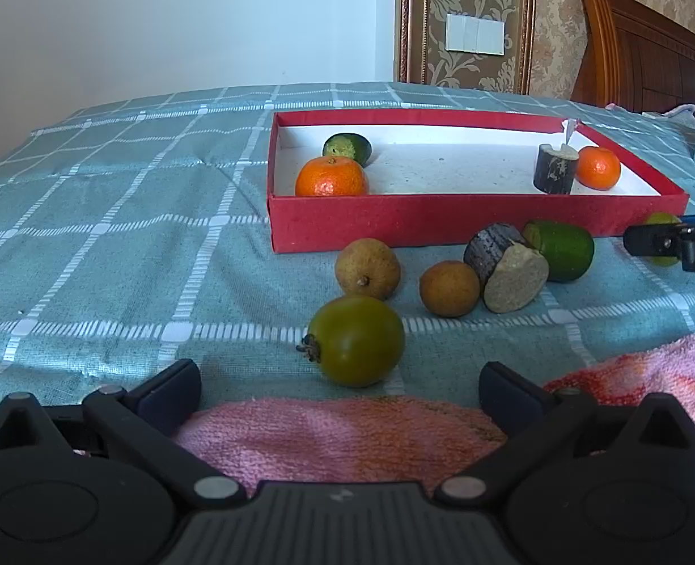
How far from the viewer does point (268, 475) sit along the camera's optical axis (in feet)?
0.348

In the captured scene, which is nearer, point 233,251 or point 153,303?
point 153,303

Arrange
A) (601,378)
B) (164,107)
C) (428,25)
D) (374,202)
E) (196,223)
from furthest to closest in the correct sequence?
(428,25) > (164,107) > (196,223) > (374,202) > (601,378)

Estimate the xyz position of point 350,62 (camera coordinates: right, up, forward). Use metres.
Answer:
(0.007, 0.503, 0.879)

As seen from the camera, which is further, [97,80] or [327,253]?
[97,80]

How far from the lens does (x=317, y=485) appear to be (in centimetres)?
6.3

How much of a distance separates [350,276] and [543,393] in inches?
4.04

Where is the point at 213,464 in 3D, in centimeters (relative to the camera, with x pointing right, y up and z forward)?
(-3.8, -5.3, 11.0)

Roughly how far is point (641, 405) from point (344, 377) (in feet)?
0.313

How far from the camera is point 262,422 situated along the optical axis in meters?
0.125

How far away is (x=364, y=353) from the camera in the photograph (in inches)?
5.55

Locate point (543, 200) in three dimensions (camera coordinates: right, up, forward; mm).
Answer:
(113, 46, 222)

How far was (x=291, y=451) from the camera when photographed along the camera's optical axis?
0.115 metres

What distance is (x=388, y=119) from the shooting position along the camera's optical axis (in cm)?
36.9

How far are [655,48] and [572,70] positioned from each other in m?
0.409

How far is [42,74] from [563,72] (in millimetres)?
1376

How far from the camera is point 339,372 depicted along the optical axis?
14.3 centimetres

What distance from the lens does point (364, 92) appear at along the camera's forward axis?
0.594 m

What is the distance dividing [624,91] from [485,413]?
1323 millimetres

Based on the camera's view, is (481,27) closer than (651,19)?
Yes

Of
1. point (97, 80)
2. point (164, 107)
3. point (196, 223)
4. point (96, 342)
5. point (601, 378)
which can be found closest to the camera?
point (601, 378)

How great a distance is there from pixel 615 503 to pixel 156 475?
0.255 feet

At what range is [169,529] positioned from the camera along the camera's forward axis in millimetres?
49
